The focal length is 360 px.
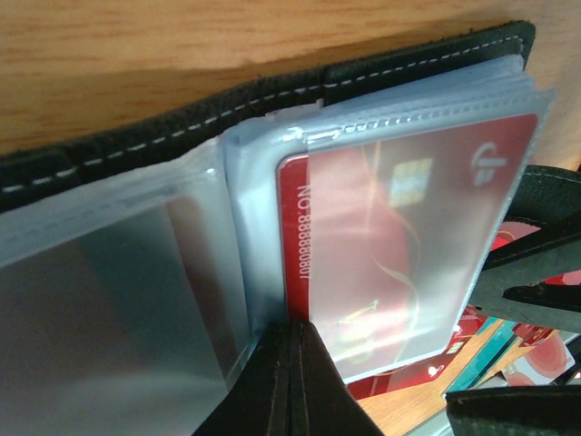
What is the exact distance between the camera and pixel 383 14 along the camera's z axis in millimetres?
64

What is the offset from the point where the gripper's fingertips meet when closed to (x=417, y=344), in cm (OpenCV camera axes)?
(4.2, 0.9, 2.2)

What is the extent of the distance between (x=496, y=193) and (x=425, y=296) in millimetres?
35

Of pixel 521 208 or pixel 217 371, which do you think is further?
pixel 521 208

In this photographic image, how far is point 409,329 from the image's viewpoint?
0.359 feet

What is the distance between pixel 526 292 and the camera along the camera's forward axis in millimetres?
110

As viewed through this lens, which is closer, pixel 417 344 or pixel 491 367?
pixel 417 344

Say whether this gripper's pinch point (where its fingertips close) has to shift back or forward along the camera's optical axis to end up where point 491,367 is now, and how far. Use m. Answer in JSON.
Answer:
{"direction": "forward", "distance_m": 0.161}

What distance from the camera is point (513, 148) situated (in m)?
0.074

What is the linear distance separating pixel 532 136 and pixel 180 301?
3.13 inches

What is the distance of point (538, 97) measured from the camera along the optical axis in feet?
0.223

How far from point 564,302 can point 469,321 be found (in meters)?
0.072

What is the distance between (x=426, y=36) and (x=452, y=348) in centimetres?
16.4

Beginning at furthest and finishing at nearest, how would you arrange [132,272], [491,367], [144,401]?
[491,367]
[144,401]
[132,272]

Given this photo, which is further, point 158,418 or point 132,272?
point 158,418

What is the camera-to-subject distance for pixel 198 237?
0.208 ft

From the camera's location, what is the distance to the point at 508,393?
7.4cm

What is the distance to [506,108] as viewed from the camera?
68 mm

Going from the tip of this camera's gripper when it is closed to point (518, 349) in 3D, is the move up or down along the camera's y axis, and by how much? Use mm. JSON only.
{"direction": "down", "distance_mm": 68}

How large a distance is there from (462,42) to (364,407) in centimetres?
16.3

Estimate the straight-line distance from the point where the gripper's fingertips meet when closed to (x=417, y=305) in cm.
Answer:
3.8

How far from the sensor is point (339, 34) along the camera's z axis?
0.205 feet

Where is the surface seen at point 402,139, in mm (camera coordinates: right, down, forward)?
(21, -14, 65)

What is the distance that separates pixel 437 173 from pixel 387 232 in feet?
0.054

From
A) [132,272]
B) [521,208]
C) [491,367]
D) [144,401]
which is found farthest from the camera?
[491,367]

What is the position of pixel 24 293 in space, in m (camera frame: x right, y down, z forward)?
(-0.040, 0.012, 0.054)

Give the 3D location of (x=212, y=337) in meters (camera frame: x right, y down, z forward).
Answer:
(-0.017, 0.028, 0.082)
